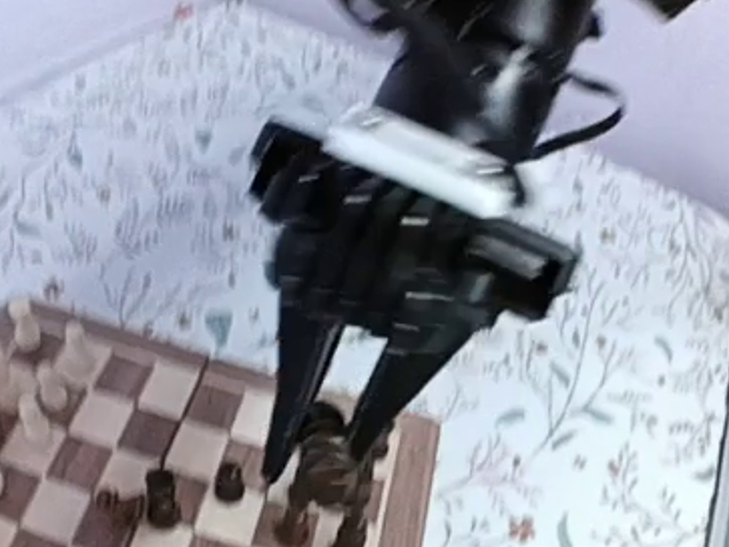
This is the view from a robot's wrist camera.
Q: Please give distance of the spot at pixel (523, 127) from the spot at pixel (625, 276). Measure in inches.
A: 16.4 inches.
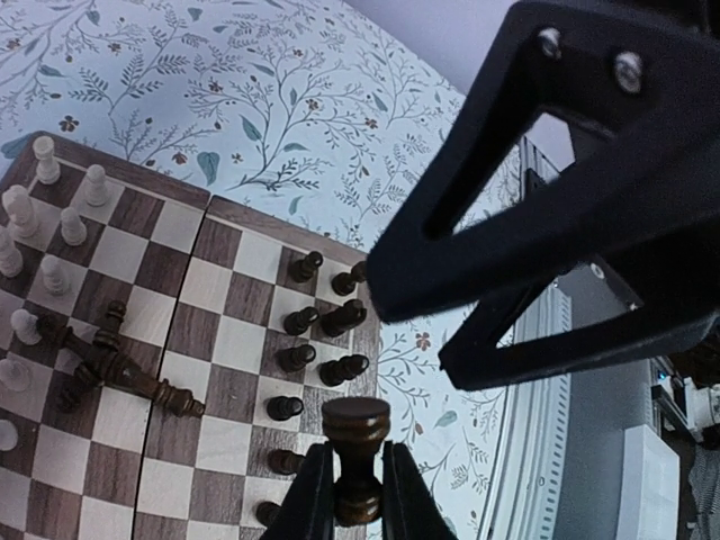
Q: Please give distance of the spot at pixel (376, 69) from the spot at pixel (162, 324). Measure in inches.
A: 17.4 inches.
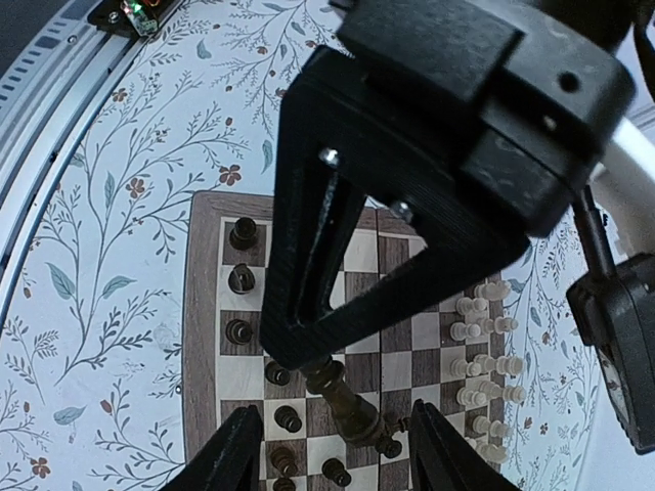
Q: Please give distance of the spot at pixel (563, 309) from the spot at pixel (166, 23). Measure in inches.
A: 22.8 inches.
